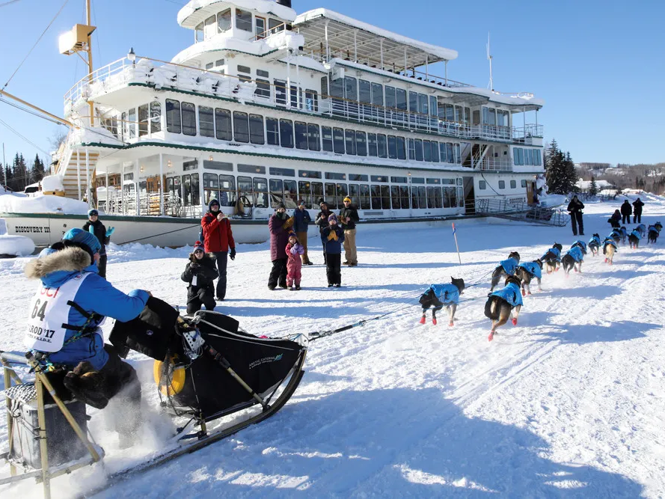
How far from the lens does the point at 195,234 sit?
16.2 meters

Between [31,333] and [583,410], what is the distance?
385 centimetres

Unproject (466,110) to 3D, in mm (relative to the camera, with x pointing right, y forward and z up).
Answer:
(8024, 29645, 8352)

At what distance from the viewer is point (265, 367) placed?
3624 millimetres

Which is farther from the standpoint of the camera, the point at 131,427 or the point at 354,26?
the point at 354,26

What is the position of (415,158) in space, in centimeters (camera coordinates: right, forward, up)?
(441, 2622, 486)

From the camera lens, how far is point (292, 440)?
339 centimetres

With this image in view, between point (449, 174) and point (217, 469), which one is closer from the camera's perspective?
point (217, 469)

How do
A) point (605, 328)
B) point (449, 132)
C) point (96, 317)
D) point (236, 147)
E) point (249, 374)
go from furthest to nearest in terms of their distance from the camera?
point (449, 132) → point (236, 147) → point (605, 328) → point (249, 374) → point (96, 317)

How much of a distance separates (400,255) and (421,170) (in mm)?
13379

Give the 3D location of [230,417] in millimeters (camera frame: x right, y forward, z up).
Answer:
(-786, 3728, -1283)

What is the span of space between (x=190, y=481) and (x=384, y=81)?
23.5m

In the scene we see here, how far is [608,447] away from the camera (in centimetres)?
323

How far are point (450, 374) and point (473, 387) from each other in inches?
13.9

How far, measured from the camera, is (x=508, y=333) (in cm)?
595

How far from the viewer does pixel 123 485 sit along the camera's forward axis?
9.33 ft

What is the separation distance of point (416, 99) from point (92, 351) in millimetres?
25407

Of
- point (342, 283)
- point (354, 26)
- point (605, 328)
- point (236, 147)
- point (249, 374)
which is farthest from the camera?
point (354, 26)

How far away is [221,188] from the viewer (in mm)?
17637

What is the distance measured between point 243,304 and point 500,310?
4002 millimetres

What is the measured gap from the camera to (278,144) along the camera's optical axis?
19615 mm

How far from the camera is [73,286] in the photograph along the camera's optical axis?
9.02 ft

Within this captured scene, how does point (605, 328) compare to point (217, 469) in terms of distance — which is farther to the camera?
point (605, 328)
